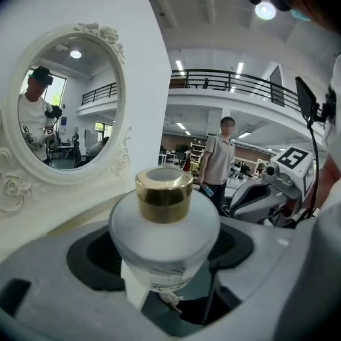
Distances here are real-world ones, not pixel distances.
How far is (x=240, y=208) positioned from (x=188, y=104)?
10.284 ft

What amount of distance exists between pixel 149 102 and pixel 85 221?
89.3cm

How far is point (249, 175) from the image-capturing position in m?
2.617

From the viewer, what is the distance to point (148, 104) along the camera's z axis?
709 mm

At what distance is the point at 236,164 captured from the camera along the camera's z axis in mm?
2795

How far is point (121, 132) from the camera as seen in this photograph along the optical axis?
498 mm

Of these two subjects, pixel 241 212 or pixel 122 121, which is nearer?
pixel 241 212

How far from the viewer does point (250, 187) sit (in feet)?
0.633

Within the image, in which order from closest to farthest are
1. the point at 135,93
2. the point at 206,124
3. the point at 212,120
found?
1. the point at 135,93
2. the point at 212,120
3. the point at 206,124

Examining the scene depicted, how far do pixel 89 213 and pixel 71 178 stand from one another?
0.179m

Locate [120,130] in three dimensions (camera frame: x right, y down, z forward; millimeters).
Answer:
(-267, -223, 486)

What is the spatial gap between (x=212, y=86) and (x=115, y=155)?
3.800 meters

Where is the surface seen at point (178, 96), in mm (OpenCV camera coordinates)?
(294, -2179, 2607)

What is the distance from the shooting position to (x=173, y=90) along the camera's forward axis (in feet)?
8.422

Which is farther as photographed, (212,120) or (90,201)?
(212,120)

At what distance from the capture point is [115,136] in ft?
1.566

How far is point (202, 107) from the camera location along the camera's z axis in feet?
8.819

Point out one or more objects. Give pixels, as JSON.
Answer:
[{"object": "gold cap", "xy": [164, 195]}, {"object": "bystander", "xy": [216, 160]}]
